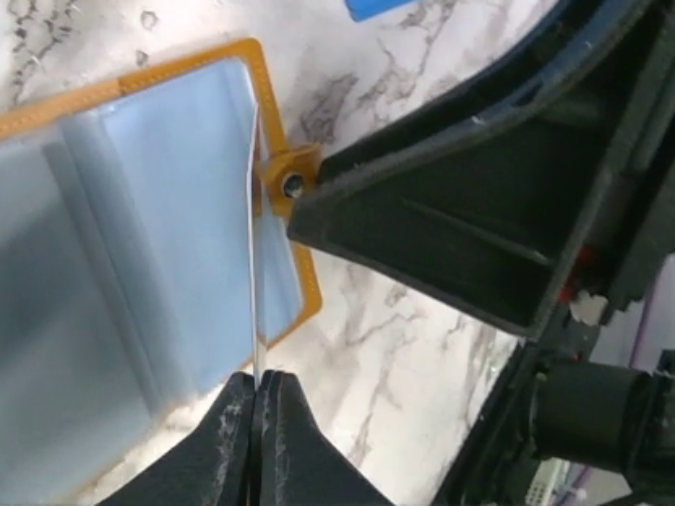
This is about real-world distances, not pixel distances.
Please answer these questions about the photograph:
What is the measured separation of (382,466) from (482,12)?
23.2 cm

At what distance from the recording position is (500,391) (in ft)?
1.360

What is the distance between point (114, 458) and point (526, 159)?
0.143 m

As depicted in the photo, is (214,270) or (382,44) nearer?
(214,270)

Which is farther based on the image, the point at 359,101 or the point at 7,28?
the point at 359,101

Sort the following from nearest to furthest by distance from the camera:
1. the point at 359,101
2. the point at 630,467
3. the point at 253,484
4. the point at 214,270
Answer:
the point at 253,484 < the point at 214,270 < the point at 359,101 < the point at 630,467

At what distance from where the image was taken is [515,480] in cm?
42.1

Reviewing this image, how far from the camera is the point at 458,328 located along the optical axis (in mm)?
373

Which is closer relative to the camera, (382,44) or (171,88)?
(171,88)

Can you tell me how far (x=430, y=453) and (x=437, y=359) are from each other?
0.049 m

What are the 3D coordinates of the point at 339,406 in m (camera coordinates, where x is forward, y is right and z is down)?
(0.299, 0.001, 0.066)

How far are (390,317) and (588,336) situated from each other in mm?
231

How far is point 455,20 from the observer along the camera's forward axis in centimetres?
34.8

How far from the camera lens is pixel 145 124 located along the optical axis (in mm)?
199

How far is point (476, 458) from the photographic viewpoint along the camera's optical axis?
15.29 inches

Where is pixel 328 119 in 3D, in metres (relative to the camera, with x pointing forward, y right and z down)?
(0.280, -0.004, -0.052)

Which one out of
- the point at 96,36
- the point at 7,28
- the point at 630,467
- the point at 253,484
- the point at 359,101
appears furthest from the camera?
the point at 630,467

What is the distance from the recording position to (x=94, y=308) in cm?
19.0

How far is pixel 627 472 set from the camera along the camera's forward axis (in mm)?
376

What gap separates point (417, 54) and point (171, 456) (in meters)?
0.266

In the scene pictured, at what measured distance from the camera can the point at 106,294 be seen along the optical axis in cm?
19.3

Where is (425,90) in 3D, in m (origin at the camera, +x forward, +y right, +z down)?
(0.332, 0.040, -0.075)

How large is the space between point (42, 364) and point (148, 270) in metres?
0.040
